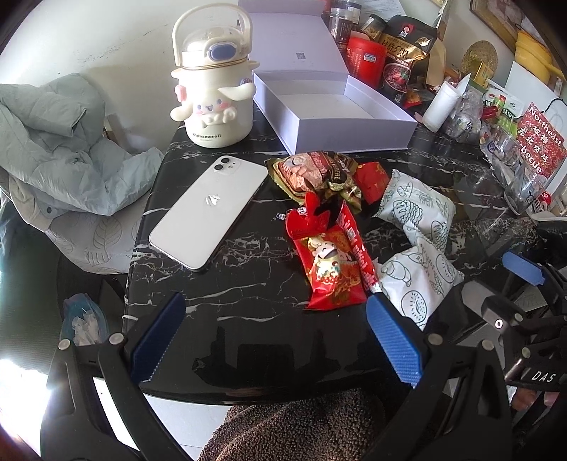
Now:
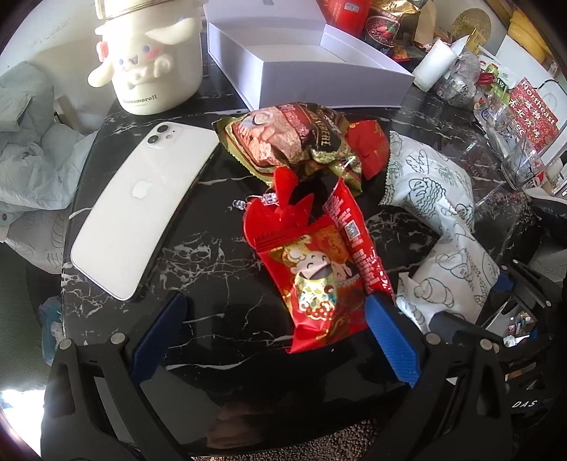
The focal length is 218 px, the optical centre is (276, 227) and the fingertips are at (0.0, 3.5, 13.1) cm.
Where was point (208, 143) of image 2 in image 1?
[260, 174]
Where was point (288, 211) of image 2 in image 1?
[313, 219]
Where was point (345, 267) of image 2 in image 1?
[347, 254]
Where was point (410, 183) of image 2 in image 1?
[394, 203]
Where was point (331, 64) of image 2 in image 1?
[351, 119]
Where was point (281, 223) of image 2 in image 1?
[308, 226]
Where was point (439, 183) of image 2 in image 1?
[417, 204]
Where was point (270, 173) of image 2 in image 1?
[302, 196]
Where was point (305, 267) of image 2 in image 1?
[321, 251]
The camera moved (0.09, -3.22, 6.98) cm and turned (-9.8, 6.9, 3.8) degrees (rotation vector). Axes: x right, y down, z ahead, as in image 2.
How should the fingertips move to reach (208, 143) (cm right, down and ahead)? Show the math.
Same point in image 1: (260, 174)
Lens distortion: too large to triangulate
Estimated depth ≈ 15.8 cm
Right of the camera ≈ -5.4 cm
Down from the camera ≈ -6.6 cm
Offset = (right, down, depth) − fingertips = (-5.4, -6.6, 15.8) − (0.0, 3.5, 13.1) = (-5.4, -10.1, 2.7) cm
Would the fingertips close on that exact spot? no
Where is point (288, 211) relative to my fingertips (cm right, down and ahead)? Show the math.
Same point in image 1: (313, 219)
Lens distortion: small
Without the rotation = (313, 219) rotated by (9.8, -6.9, -3.8) degrees = (285, 180)
Shift in y = 180 − 211 = -31 px
Pixels from centre = 180 − 227 = -47 px
Depth = (focal length × move down − pixels from centre × move ahead) / shift = (218 × (-3.22) − (-47) × 6.98) / (-31) = (-701.96 − (-328.06)) / (-31) = -373.9 / (-31) = 12.1 cm
Right of the camera = (x − centre x) × depth / focal length = (288 − 276) × 12.1 / 218 = 0.7 cm
Down from the camera = (y − centre y) × depth / focal length = (211 − 227) × 12.1 / 218 = -0.9 cm
Offset = (right, down, depth) − fingertips = (0.7, -0.9, 12.1) − (0.0, 3.5, 13.1) = (0.7, -4.4, -1.0) cm
Would the fingertips close on that exact spot? no
